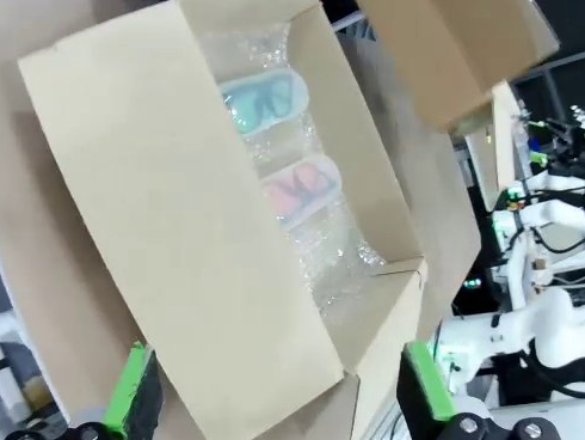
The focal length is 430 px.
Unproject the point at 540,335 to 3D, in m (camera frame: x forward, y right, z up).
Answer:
(0.984, 0.657, -0.294)

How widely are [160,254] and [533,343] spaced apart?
1087 millimetres

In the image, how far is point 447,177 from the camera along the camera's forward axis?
107.7 centimetres

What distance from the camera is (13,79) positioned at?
0.908ft

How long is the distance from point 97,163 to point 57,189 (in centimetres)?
5.7

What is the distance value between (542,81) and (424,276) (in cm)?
471.8

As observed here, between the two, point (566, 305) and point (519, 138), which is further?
point (519, 138)

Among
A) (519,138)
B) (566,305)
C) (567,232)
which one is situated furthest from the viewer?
(519,138)

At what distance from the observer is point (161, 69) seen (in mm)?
289

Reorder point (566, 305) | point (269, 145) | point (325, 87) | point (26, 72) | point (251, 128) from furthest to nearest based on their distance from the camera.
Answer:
1. point (566, 305)
2. point (325, 87)
3. point (269, 145)
4. point (251, 128)
5. point (26, 72)

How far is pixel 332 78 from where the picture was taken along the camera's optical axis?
1.767 ft

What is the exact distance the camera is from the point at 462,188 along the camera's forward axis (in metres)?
1.179

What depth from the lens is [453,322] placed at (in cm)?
117.6

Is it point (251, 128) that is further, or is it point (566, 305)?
point (566, 305)

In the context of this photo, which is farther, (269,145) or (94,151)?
(269,145)

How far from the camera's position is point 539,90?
418.4cm

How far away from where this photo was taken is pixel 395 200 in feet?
1.871

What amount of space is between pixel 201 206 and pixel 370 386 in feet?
0.811

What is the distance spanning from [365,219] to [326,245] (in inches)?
2.41

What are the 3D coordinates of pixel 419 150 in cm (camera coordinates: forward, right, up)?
(94.2, 28.8, 15.8)

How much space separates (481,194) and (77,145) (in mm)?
2162

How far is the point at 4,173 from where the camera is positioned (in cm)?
26.2

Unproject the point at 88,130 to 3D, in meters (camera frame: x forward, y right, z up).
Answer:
(0.265, -0.136, 0.061)
